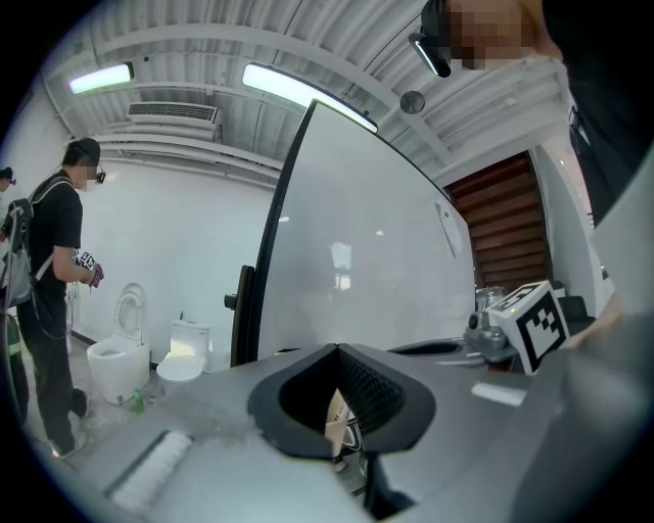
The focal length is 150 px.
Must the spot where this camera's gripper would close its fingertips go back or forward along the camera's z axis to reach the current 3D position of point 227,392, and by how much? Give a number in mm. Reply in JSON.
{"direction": "back", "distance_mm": 64}

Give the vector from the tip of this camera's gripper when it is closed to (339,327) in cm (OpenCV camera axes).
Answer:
(0.9, 7.2, 18.0)

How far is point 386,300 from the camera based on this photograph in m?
0.361

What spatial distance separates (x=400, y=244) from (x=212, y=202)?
225.0cm

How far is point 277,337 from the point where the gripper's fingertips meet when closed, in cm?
16.8

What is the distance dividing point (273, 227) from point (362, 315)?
25.0cm

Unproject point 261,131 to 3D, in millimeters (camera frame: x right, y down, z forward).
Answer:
(-829, -1567, 1394)

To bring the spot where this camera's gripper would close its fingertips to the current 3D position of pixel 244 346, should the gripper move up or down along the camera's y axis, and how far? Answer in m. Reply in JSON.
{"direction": "down", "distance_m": 0.070}

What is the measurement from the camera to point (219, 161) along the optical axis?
4.703 feet

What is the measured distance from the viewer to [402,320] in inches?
15.02

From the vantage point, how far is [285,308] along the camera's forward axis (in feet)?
0.803

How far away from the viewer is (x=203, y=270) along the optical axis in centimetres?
151.8

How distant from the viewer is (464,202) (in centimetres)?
170.7

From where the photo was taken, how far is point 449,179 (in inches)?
58.65

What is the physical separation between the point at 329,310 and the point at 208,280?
190.7 centimetres

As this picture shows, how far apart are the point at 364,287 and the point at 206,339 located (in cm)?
202.0

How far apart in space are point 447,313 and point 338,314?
52.3cm

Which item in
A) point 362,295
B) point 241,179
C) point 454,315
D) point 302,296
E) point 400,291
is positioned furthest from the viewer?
point 241,179

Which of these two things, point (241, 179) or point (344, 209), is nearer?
point (344, 209)

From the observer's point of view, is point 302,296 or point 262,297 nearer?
point 262,297

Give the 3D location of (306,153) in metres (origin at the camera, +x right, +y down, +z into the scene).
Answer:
(-0.058, -0.253, 0.308)

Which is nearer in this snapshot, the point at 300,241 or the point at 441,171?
the point at 300,241

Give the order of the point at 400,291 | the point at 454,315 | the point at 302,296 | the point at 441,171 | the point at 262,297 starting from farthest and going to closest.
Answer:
the point at 441,171
the point at 454,315
the point at 400,291
the point at 302,296
the point at 262,297

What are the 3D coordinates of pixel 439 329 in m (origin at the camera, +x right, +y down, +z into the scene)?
(0.408, 0.248, 0.484)

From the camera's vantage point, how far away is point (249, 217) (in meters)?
1.862

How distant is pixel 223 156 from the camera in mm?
1413

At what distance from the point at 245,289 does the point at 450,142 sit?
91.25 inches
